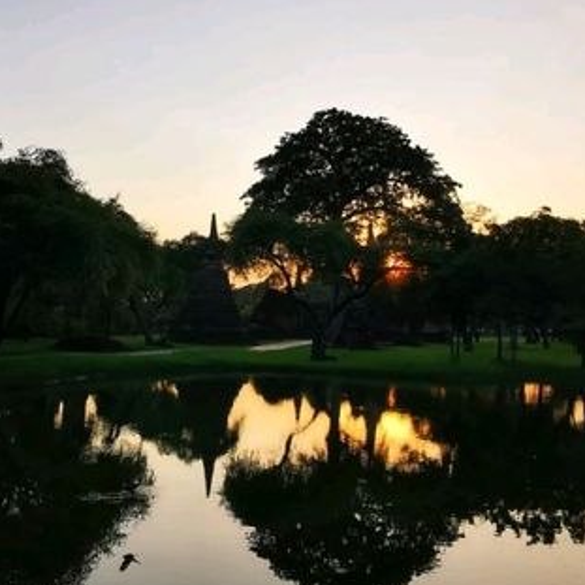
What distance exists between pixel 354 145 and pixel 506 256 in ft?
65.3

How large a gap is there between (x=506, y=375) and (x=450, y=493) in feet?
98.2

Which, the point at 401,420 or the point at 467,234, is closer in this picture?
the point at 401,420

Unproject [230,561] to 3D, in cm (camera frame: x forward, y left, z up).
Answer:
(1441, 104, -441)

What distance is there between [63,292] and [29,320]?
19.3 meters

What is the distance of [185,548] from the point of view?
49.3 ft

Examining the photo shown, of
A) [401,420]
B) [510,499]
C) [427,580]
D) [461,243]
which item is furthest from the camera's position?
[461,243]

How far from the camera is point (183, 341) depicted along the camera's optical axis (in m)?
74.6

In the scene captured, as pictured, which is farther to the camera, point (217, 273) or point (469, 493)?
point (217, 273)

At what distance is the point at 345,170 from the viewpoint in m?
72.4

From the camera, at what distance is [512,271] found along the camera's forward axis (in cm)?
5502

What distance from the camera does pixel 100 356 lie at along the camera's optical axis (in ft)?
166

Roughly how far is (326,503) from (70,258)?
22374 mm

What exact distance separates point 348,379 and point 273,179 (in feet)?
94.1

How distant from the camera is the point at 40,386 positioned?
39880 mm

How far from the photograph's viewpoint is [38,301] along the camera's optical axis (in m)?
59.2

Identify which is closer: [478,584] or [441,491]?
[478,584]

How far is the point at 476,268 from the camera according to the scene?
57164 millimetres

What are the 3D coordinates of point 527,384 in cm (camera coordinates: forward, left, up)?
(5149, -1326, -522)

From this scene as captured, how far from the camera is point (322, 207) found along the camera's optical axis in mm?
72753

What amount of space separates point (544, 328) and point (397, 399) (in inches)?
1212

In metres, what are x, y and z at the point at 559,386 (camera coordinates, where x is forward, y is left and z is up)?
(50.32, -14.68, -5.19)

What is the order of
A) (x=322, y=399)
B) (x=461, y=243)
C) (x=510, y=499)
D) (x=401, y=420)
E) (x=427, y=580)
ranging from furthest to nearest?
(x=461, y=243), (x=322, y=399), (x=401, y=420), (x=510, y=499), (x=427, y=580)
